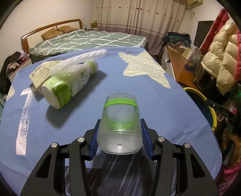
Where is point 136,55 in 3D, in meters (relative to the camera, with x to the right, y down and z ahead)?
(0.068, -0.177, 0.344)

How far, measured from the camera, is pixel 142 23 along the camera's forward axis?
2.013m

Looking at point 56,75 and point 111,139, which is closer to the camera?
point 111,139

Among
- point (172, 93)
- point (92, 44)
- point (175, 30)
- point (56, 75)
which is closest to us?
point (56, 75)

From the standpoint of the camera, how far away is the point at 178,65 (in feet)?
2.832

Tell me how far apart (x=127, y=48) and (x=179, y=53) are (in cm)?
166.5

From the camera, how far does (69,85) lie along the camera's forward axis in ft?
0.477

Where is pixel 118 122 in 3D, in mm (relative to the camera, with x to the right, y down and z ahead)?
(-1, 22, 87)

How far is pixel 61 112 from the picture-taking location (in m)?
0.153

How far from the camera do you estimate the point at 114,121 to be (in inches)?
3.45

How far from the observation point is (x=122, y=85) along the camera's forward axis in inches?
8.67

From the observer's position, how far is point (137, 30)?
7.304 ft

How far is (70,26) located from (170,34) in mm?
2694

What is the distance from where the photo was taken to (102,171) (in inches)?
3.86

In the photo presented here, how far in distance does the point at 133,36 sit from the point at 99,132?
6.788 feet

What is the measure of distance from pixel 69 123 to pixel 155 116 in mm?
162

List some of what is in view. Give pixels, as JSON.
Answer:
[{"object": "clear container", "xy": [120, 125]}]

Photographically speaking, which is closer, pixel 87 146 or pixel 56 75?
pixel 87 146
